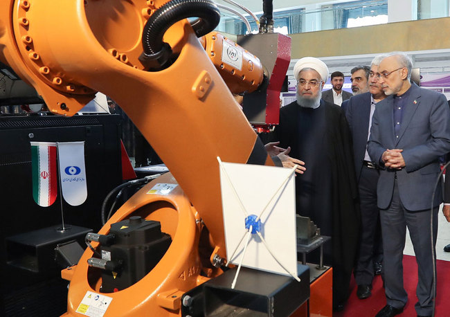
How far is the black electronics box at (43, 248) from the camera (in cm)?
179.2
